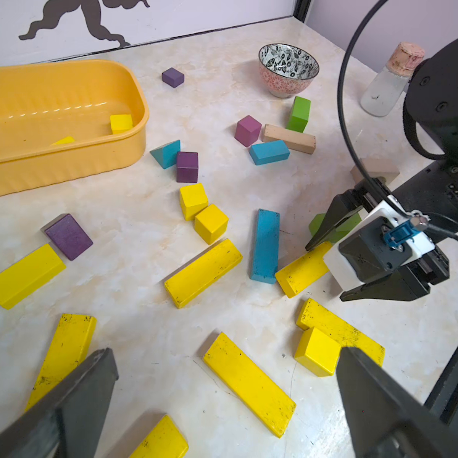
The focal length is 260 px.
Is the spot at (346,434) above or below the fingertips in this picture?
In the picture, the spot at (346,434) is below the fingertips.
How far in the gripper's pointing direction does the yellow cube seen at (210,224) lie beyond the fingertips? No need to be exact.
8 inches or so.
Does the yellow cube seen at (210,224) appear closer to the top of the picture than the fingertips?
Yes.
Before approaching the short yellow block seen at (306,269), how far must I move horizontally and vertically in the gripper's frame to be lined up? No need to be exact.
Go 4 inches to the right and 4 inches down.
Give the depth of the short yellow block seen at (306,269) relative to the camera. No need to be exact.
Roughly 12 inches.
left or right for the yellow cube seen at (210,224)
Hmm, left.
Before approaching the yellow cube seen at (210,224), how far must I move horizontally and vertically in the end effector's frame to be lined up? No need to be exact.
The sideways and vertical offset from the gripper's axis to the yellow cube seen at (210,224) is 1 inch to the left and 2 inches down.
